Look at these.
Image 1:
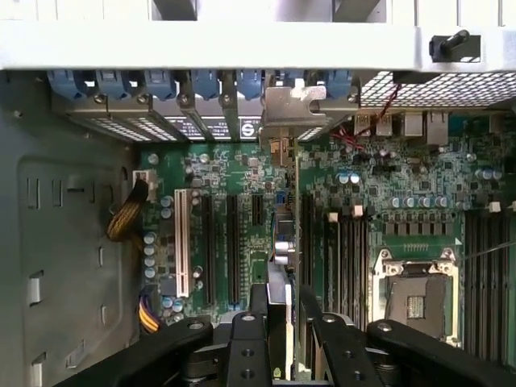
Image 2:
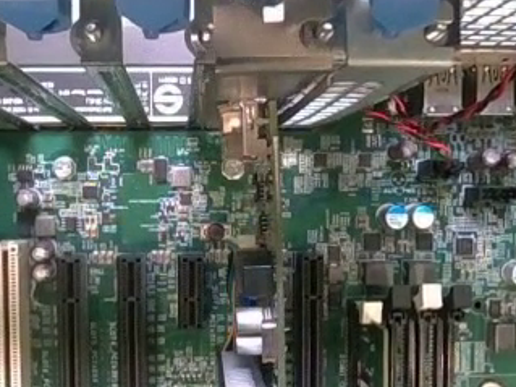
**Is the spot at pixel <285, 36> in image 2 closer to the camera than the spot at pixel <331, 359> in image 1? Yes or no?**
No.

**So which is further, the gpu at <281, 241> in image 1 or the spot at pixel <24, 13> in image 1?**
The spot at pixel <24, 13> in image 1.

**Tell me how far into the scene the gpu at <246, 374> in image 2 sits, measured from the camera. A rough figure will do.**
14 centimetres.

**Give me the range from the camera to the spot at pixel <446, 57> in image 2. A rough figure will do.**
12 centimetres.

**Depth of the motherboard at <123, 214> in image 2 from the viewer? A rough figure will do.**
22 centimetres.

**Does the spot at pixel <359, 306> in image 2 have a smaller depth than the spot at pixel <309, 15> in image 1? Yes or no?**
Yes.

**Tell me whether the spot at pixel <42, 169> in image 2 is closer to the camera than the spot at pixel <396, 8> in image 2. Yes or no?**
No.

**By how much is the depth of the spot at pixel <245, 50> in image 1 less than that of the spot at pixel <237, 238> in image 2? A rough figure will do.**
11 centimetres.

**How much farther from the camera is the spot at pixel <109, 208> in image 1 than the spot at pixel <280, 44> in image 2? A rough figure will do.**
10 centimetres.

